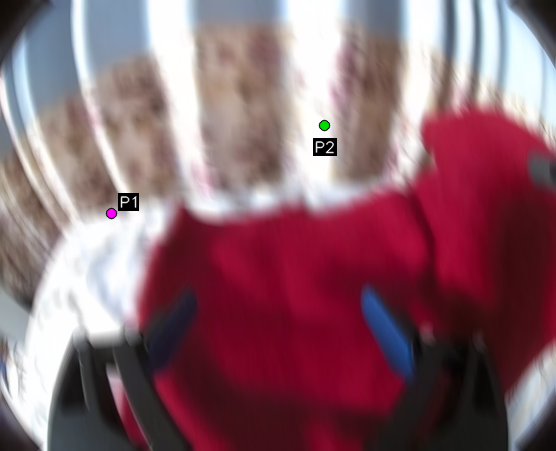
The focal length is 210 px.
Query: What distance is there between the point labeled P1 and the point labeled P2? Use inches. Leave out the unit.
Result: 16.1
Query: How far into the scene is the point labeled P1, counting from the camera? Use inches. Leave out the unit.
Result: 11.6
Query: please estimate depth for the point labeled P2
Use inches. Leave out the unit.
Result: 13.3
